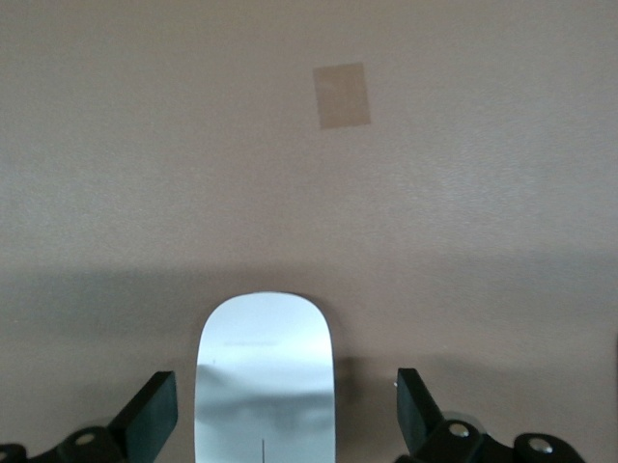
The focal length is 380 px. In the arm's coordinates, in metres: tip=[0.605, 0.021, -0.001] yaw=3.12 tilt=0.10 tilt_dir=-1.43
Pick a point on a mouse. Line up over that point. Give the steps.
Mouse: pixel (265, 376)
Where the gripper would land: (288, 377)
Gap right in the image ≈ -0.008 m
Gap up in the image ≈ 0.004 m
Image right, in the arm's axes = (cos(yaw), sin(yaw)) = (cos(3.12), sin(3.12)) = (-1.000, 0.022)
Image up, in the arm's axes = (-sin(yaw), cos(yaw)) = (-0.022, -1.000)
Move = gap right * image right + gap up * image up = -0.008 * (-1.000, 0.022) + 0.004 * (-0.022, -1.000) = (0.008, -0.004) m
Target = tip + move = (0.605, 0.021) + (0.008, -0.004) = (0.613, 0.017) m
Distance to move = sqrt(0.008^2 + (-0.004)^2) = 0.009 m
Already lined up (within 0.02 m)? 0.009 < 0.02, so yes
